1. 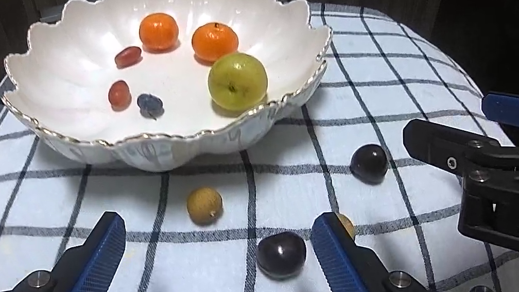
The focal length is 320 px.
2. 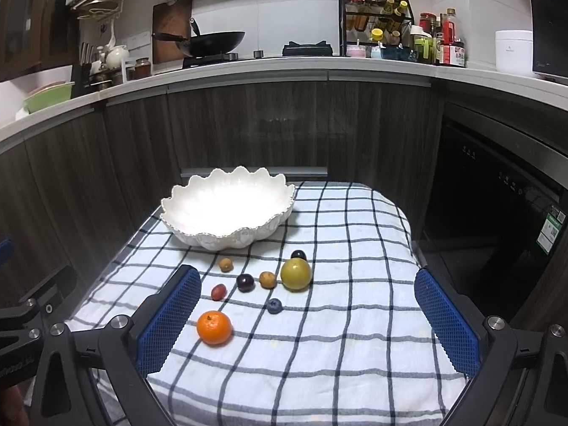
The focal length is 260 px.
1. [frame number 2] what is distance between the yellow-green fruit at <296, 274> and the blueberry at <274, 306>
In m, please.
0.057
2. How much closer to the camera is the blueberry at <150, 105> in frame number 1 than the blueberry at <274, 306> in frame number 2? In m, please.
0.079
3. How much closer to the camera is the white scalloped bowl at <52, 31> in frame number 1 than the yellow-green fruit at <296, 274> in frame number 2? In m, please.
0.074
